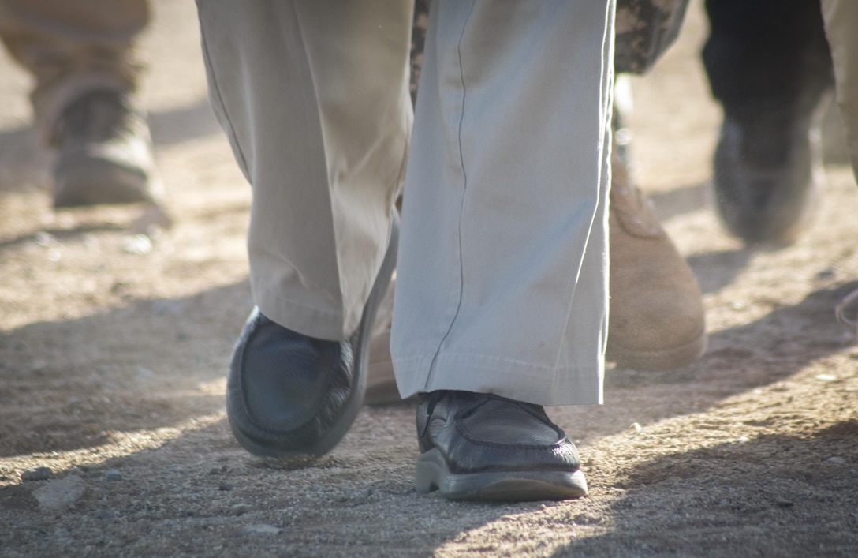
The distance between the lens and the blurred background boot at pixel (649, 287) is 106.1 centimetres.
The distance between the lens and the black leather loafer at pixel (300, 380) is 92.2 centimetres.
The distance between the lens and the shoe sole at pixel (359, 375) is 95.8 centimetres.
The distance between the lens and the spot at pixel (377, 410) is 107.3 centimetres.
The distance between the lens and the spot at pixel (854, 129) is 98.0 centimetres.
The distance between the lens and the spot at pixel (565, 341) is 82.0 centimetres.
